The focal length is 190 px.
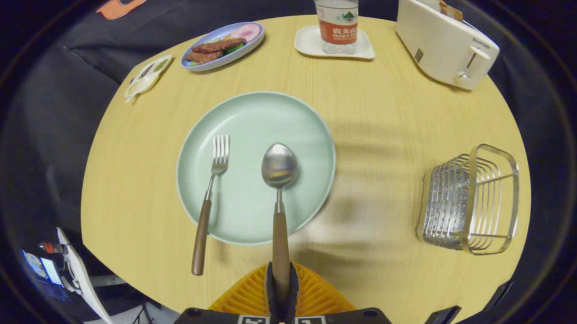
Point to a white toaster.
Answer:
(444, 42)

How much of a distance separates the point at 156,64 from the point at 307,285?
2.152 feet

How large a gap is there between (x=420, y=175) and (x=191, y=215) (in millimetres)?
290

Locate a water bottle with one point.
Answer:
[336,9]

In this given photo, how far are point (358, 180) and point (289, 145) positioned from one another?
0.311 feet

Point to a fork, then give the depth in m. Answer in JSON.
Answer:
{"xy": [203, 229], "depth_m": 0.182}

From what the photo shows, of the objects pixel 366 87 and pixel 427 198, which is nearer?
pixel 427 198

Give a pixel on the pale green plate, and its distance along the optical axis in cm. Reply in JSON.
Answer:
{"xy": [255, 105], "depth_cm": 25.5}

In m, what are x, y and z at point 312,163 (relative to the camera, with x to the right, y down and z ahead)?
(0.027, 0.001, 0.222)

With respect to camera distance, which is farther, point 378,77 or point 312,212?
point 378,77

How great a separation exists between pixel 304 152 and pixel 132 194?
1.060ft

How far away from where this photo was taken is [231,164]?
24.2 cm

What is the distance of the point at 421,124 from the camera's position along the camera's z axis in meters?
0.222

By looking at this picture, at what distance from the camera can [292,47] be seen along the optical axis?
32.3 cm

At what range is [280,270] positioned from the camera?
10.9 centimetres

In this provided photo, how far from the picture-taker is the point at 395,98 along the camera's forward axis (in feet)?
0.800

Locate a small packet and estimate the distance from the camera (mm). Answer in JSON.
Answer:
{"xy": [147, 77], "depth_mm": 373}

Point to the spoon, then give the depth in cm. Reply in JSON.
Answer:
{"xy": [279, 169], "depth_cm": 19.9}

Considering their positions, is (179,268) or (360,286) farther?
(179,268)

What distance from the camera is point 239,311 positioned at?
0.209 feet

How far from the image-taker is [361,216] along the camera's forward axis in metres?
0.195

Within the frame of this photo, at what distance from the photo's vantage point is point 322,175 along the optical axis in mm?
209

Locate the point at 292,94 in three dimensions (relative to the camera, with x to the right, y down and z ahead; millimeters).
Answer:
(6, -116, 273)
